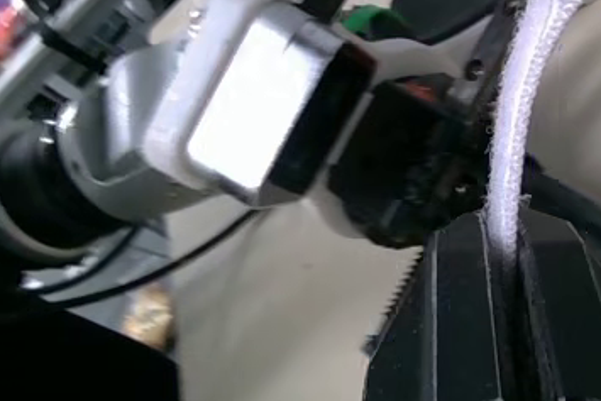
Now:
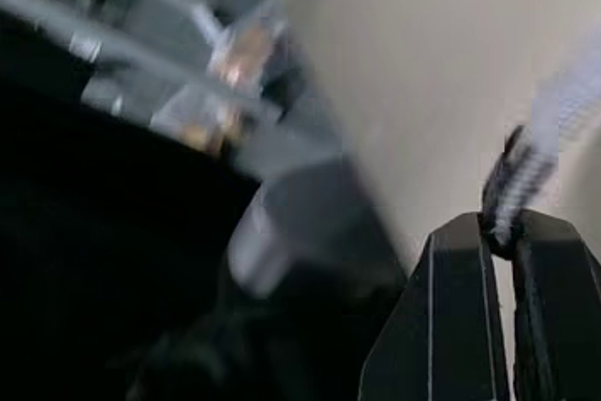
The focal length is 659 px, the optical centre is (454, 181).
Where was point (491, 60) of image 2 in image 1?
out of view
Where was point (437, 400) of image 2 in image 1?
on the gripper
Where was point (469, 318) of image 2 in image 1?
on the gripper
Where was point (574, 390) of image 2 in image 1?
on the gripper
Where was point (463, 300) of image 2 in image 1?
on the gripper
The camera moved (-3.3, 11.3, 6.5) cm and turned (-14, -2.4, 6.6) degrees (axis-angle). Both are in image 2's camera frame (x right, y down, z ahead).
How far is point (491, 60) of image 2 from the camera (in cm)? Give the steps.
Same point in image 1: out of view, so can't triangulate
Depth by eye ≈ 17.2 cm
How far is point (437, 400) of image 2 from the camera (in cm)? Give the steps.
Same point in image 1: it moves with the camera, so can't triangulate
Depth by eye ≈ 6.4 cm
